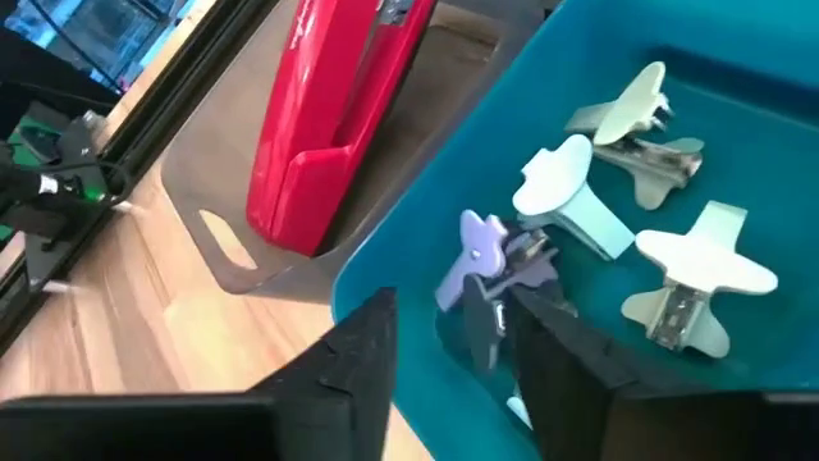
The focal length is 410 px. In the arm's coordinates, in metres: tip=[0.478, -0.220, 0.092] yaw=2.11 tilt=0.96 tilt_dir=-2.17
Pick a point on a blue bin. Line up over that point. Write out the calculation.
Blue bin: pixel (735, 46)
Going straight down, the gripper lands at: (548, 355)
Error right in the picture ~ 0.096 m
Error up in the picture ~ 0.101 m
Picture right, in the arm's axes = (cos(yaw), sin(yaw)) = (cos(2.11), sin(2.11)) = (-0.513, 0.858)
Picture up, in the arm's axes = (-sin(yaw), cos(yaw)) = (-0.858, -0.513)
Move = error right * picture right + error up * picture up = 0.096 * (-0.513, 0.858) + 0.101 * (-0.858, -0.513) = (-0.136, 0.031) m
New position = tip + move = (0.478, -0.220) + (-0.136, 0.031) = (0.342, -0.189) m
Distance to move = sqrt((-0.136)**2 + 0.031**2) = 0.139 m
Already lined up (within 0.02 m)? 0.139 >= 0.02, so no
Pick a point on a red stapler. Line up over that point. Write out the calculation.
Red stapler: pixel (353, 37)
Going straight down, the gripper lands at: (548, 355)
Error right in the picture ~ -0.055 m
Error up in the picture ~ 0.152 m
Picture right, in the arm's axes = (cos(yaw), sin(yaw)) = (cos(2.11), sin(2.11)) = (-0.513, 0.858)
Picture up, in the arm's axes = (-sin(yaw), cos(yaw)) = (-0.858, -0.513)
Move = error right * picture right + error up * picture up = -0.055 * (-0.513, 0.858) + 0.152 * (-0.858, -0.513) = (-0.102, -0.125) m
New position = tip + move = (0.478, -0.220) + (-0.102, -0.125) = (0.376, -0.345) m
Distance to move = sqrt((-0.102)**2 + (-0.125)**2) = 0.161 m
Already lined up (within 0.02 m)? 0.161 >= 0.02, so no
